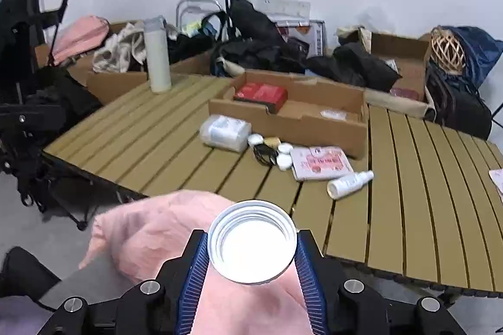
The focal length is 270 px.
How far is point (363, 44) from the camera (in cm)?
79.7
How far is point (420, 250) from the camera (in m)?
0.315
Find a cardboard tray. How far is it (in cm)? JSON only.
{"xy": [300, 125], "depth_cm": 48.0}
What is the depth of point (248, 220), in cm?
12.7
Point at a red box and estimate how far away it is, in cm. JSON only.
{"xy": [262, 93], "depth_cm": 61.7}
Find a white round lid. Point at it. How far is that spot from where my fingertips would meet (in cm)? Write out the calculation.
Where the fingertips would meet: at (253, 241), depth ≈ 12.9 cm
White round lid: at (252, 238), depth ≈ 12.3 cm
Ahead = object depth − fingertip depth = 12.3 − 12.9 = -0.6 cm
Right of the fingertips ≈ -0.1 cm
Down from the fingertips ≈ -0.3 cm
Total distance = √(ahead² + right² + down²) = √((-0.6)² + (-0.1)² + (-0.3)²) = 0.7 cm
